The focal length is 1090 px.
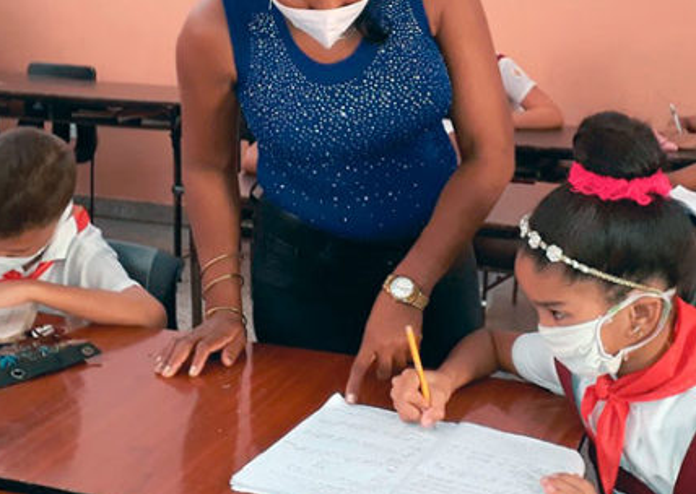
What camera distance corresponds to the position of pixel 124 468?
3.75ft

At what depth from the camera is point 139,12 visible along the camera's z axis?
17.5 feet

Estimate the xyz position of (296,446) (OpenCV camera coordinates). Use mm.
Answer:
(-55, 216, 1192)

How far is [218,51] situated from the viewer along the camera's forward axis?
1443 millimetres

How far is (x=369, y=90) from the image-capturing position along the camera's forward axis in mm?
1415

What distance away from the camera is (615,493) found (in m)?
1.28

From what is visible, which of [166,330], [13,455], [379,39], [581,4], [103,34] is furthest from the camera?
[103,34]

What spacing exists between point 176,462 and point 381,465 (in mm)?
216

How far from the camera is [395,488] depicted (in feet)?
3.57

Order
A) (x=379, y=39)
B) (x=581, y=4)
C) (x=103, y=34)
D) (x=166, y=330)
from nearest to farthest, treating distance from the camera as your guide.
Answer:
(x=379, y=39), (x=166, y=330), (x=581, y=4), (x=103, y=34)

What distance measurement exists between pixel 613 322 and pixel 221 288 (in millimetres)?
546

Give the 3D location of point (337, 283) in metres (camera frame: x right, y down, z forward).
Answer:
(-0.01, 0.05, 1.54)

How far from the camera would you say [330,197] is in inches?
59.2

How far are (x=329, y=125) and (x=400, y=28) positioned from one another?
158 mm

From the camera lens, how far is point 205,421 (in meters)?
1.27

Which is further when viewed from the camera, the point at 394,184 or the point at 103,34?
the point at 103,34

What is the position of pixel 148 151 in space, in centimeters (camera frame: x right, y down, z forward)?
(-99, -47, 543)

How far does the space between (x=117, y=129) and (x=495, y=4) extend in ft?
6.63

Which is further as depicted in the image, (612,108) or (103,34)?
(103,34)

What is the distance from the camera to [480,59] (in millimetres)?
1440

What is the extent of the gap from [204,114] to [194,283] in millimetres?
1405

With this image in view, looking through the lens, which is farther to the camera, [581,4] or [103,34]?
[103,34]

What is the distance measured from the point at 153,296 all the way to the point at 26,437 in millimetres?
585
